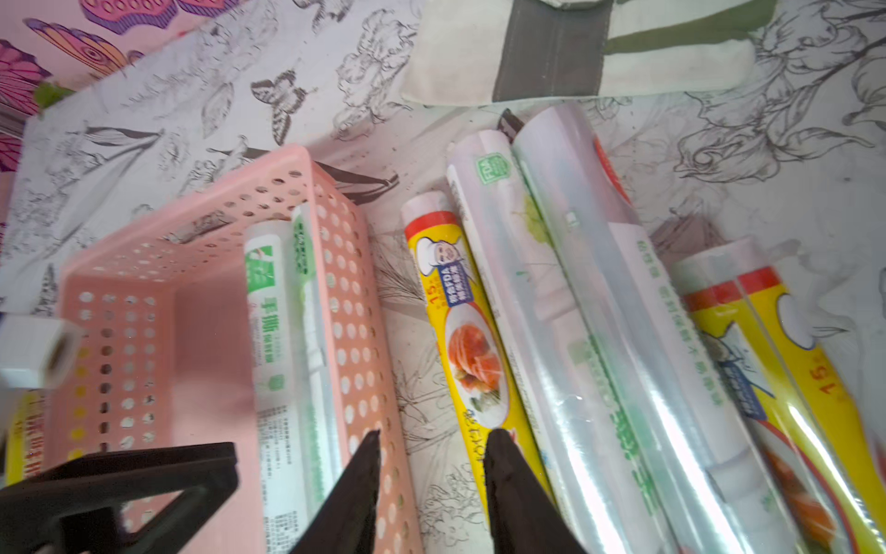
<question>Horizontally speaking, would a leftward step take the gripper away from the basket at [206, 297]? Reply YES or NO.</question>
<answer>NO</answer>
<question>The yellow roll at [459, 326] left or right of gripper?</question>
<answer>right</answer>
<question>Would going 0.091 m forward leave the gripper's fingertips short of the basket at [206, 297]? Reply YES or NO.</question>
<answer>YES</answer>
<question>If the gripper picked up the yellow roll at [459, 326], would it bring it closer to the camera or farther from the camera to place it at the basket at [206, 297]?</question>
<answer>farther</answer>
